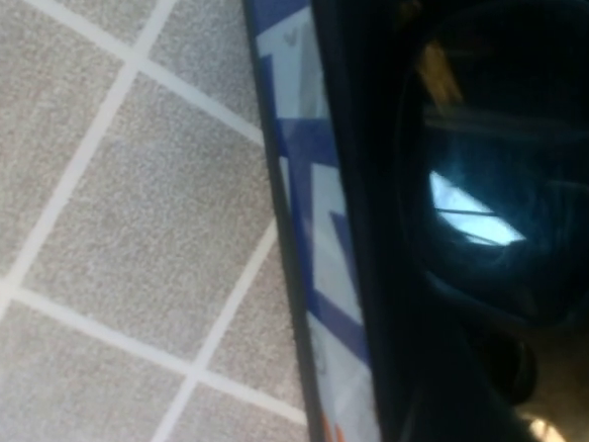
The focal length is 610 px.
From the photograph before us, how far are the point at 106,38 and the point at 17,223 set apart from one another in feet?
0.120

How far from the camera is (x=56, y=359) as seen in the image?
0.116 m

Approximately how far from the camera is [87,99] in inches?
4.31

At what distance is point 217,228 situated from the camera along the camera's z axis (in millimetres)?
120

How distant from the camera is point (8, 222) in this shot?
0.359ft

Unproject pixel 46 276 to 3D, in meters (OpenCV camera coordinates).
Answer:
(-0.046, 0.010, 0.113)

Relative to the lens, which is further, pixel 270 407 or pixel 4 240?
pixel 270 407

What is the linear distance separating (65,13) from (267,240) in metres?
0.055

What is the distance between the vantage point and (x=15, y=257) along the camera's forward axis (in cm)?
11.1

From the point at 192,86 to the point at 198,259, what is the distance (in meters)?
0.033

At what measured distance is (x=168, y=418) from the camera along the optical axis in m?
0.125

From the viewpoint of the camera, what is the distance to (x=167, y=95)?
0.113 m

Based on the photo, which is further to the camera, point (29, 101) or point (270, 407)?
point (270, 407)

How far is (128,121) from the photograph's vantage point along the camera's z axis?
0.112 metres

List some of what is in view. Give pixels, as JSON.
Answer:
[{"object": "black plastic-framed sunglasses", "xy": [508, 175]}, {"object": "case", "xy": [306, 236]}]

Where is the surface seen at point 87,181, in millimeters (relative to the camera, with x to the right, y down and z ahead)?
(-38, -7, 112)
